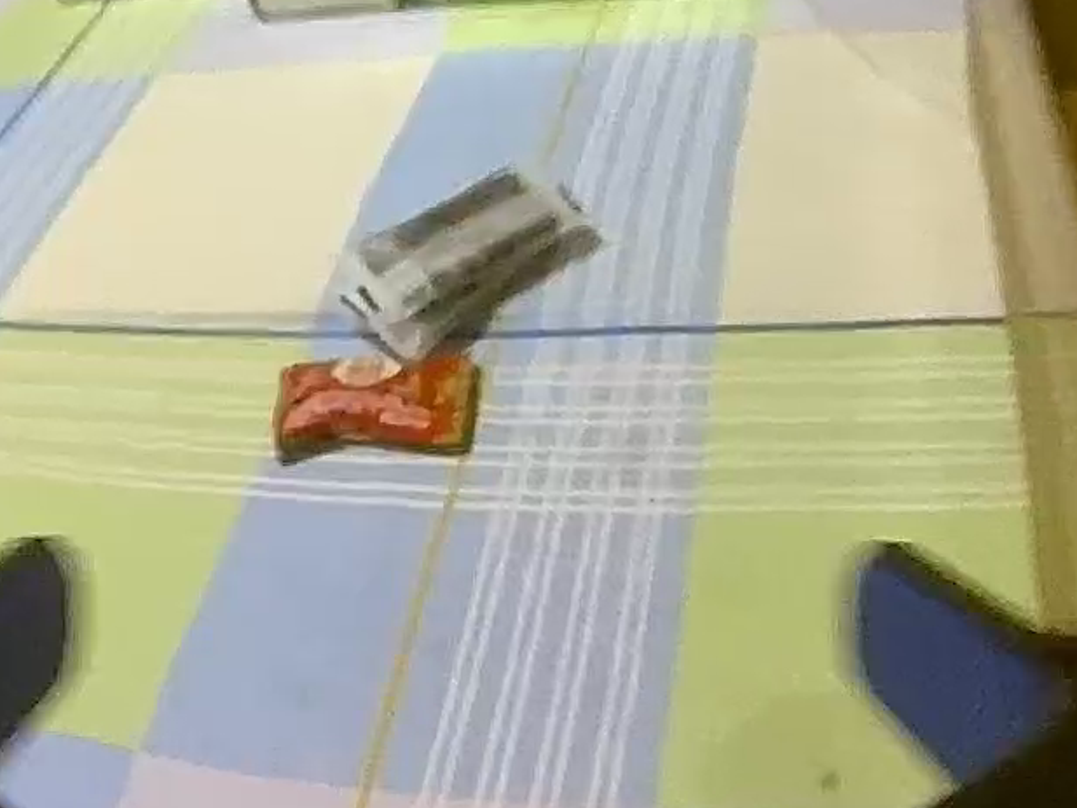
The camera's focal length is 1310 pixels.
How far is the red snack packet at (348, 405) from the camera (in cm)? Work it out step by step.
Real span ~ 6.7 cm
Endpoints: (276, 409), (477, 400)
Span in the image = sqrt((477 - 276)**2 + (409 - 400)**2) = 201 px
Distance = focal length * real span / span in the image = 1310 * 6.7 / 201 = 43.7 cm
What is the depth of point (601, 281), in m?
0.460
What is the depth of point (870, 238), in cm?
44.6
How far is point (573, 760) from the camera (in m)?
0.319
